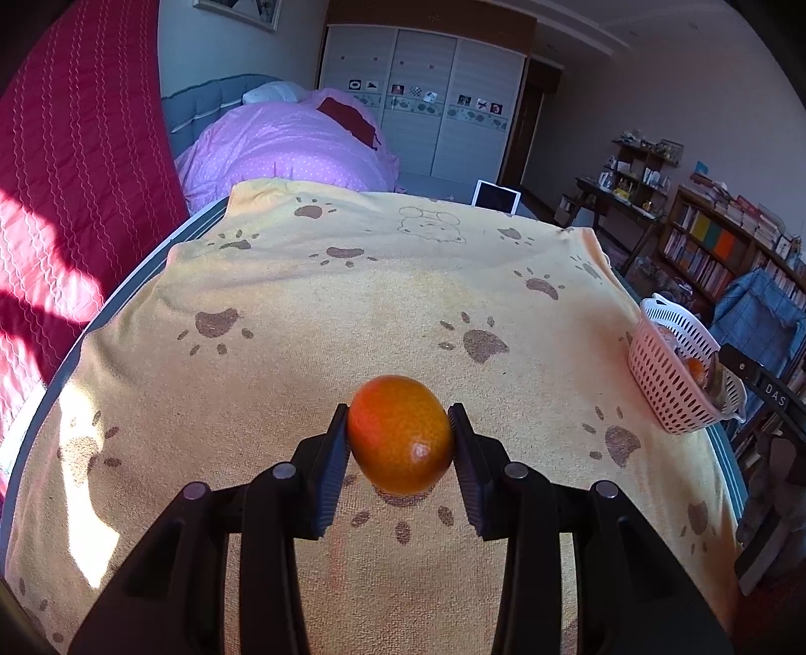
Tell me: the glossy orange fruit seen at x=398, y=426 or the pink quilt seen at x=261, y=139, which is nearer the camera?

The glossy orange fruit is closest.

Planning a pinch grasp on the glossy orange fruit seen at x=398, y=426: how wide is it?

1.4 inches, roughly.

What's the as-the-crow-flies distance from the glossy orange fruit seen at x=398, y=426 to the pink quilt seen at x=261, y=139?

Roughly 49.8 inches.

